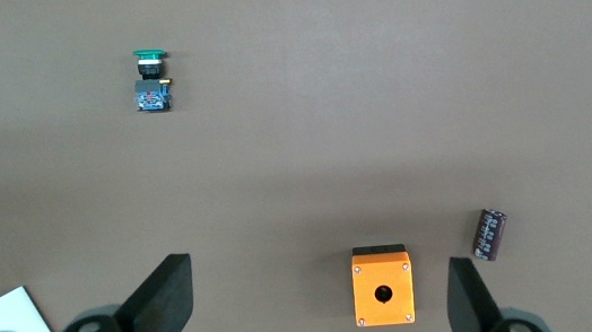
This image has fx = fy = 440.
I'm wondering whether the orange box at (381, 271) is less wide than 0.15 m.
yes

